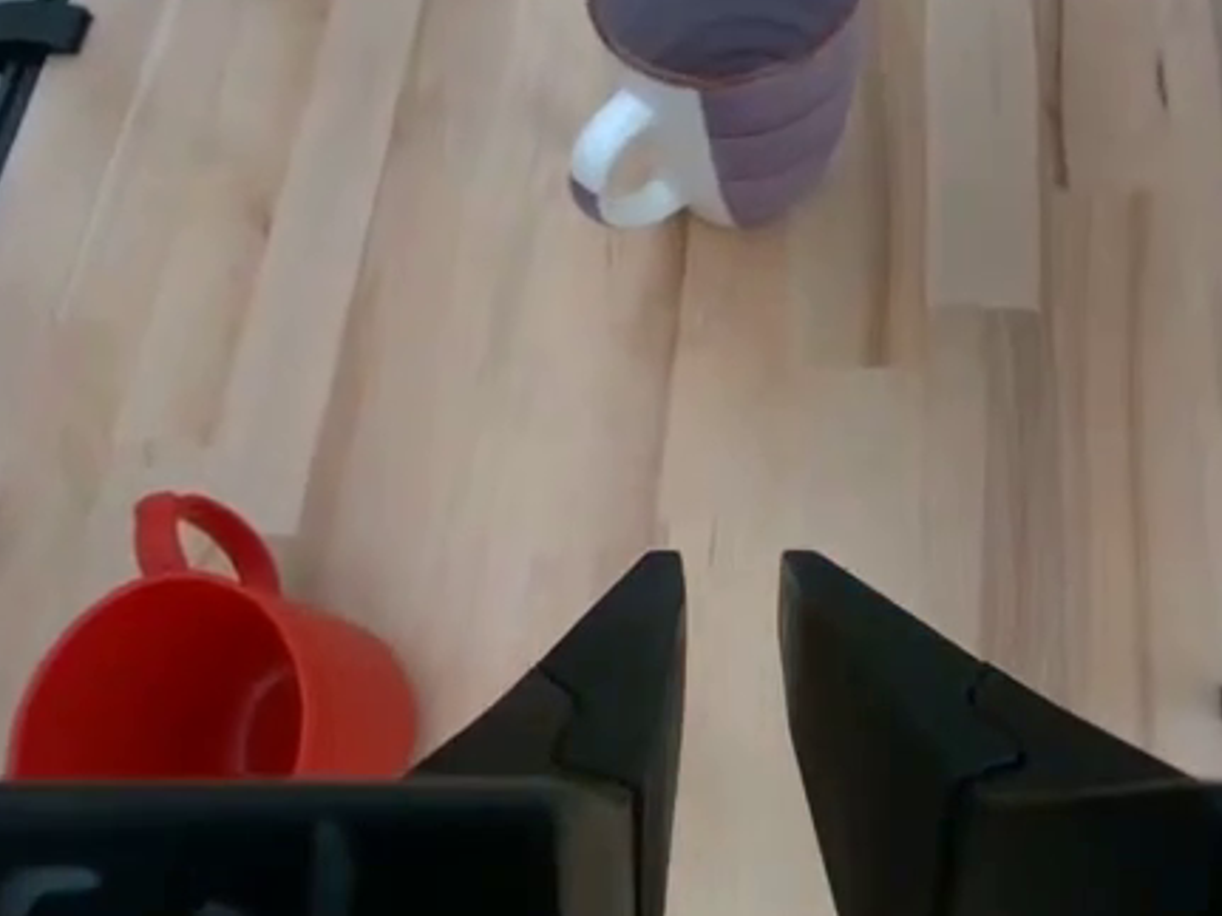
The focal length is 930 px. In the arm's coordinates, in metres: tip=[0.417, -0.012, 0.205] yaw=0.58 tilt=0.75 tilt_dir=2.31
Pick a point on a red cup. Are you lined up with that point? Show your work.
Red cup: at (205, 682)
Where the gripper would land if lowered straight down: (785, 720)
Offset right in the picture ≈ -0.188 m
Offset up in the picture ≈ 0.011 m
Picture right, in the arm's axes = (cos(yaw), sin(yaw)) = (cos(0.58), sin(0.58)) = (0.836, 0.548)
Picture up, in the arm's axes = (-sin(yaw), cos(yaw)) = (-0.548, 0.836)
Move = offset right × picture right + offset up × picture up = -0.188 × (0.836, 0.548) + 0.011 × (-0.548, 0.836) = (-0.163, -0.094) m
New position = tip + move = (0.417, -0.012) + (-0.163, -0.094) = (0.254, -0.106) m
Distance to move = √((-0.163)² + (-0.094)²) = 0.188 m
Lined up (within 0.02 m)? 0.188 ≥ 0.02, so no
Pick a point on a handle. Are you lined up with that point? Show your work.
Handle: at (622, 123)
Where the gripper would land if lowered straight down: (785, 720)
Offset right in the picture ≈ -0.040 m
Offset up in the picture ≈ 0.171 m
Picture right, in the arm's axes = (cos(yaw), sin(yaw)) = (cos(0.58), sin(0.58)) = (0.836, 0.548)
Picture up, in the arm's axes = (-sin(yaw), cos(yaw)) = (-0.548, 0.836)
Move = offset right × picture right + offset up × picture up = -0.040 × (0.836, 0.548) + 0.171 × (-0.548, 0.836) = (-0.127, 0.121) m
New position = tip + move = (0.417, -0.012) + (-0.127, 0.121) = (0.290, 0.109) m
Distance to move = √((-0.127)² + 0.121²) = 0.175 m
Lined up (within 0.02 m)? 0.175 ≥ 0.02, so no
